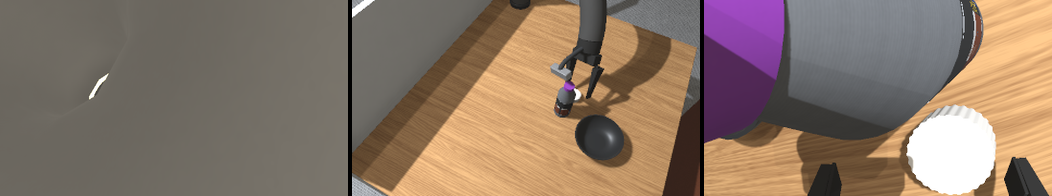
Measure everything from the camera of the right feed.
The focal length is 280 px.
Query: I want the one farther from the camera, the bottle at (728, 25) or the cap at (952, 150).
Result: cap
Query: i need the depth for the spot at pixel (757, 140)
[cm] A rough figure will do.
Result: 24
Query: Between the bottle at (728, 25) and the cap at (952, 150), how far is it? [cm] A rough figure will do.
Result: 13
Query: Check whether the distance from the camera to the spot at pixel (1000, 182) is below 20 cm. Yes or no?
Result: yes
